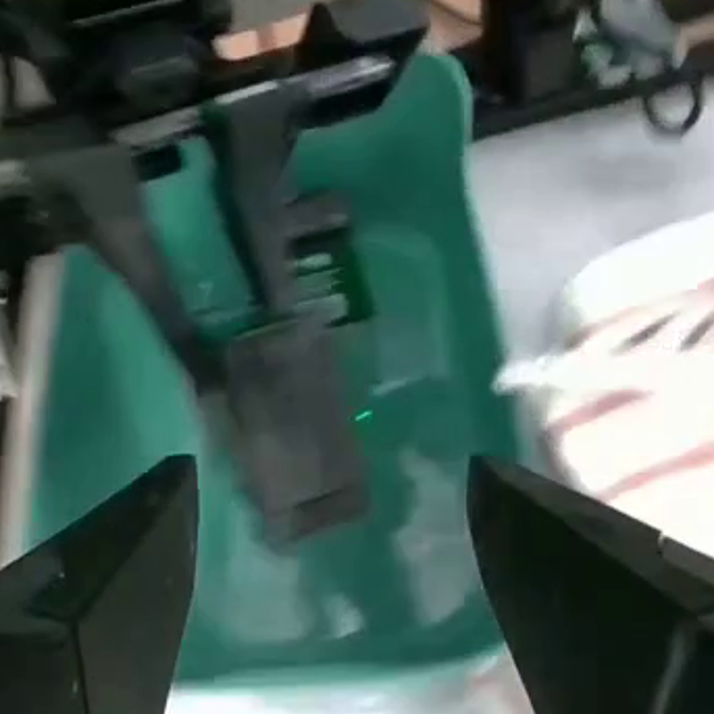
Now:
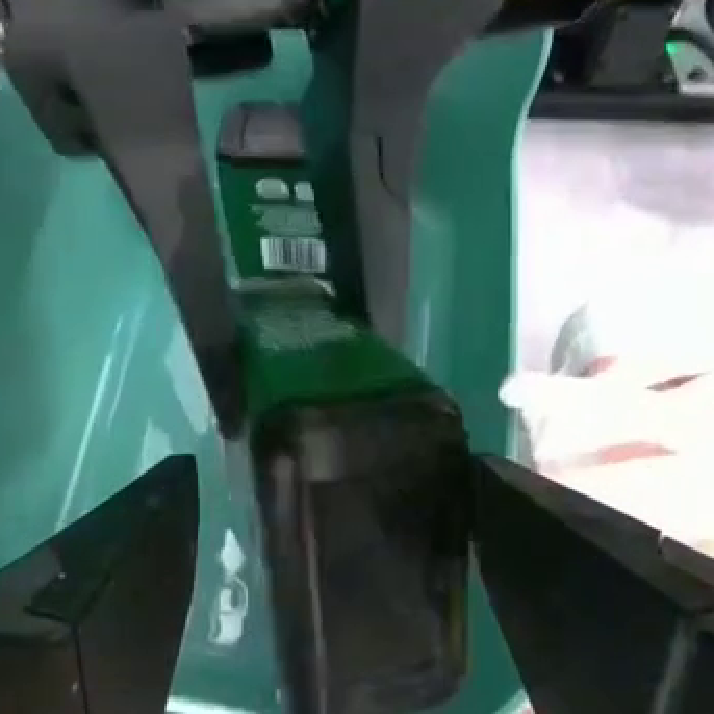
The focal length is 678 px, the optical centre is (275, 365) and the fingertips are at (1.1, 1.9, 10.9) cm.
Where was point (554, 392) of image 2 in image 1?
[546, 367]
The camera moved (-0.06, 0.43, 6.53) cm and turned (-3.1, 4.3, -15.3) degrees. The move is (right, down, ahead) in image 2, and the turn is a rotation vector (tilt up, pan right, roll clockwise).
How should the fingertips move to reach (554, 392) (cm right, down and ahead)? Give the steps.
In image 1: (546, 367)
Lens distortion: small
Corrected for the turn = (546, 367) rotated by (3.1, -4.3, 15.3) degrees = (484, 394)
Parallax in x = 484 - 554 = -70 px
Pixels from centre = 484 - 275 = 209 px
Depth = (focal length * move right - pixels from centre * move ahead) / parallax = (678 * (-0.06) - 209 * 6.53) / (-70) = (-40.68 - 1364.77) / (-70) = -1405.45 / (-70) = 20.1 cm
Right of the camera = (x - centre x) * depth / focal length = (554 - 275) * 20.1 / 678 = 8.3 cm
Down from the camera = (y - centre y) * depth / focal length = (392 - 365) * 20.1 / 678 = 0.8 cm
From the fingertips = (right, down, depth) - fingertips = (8.3, 0.8, 20.1) - (1.1, 1.9, 10.9) = (7.2, -1.1, 9.2) cm
Between the fingers? no
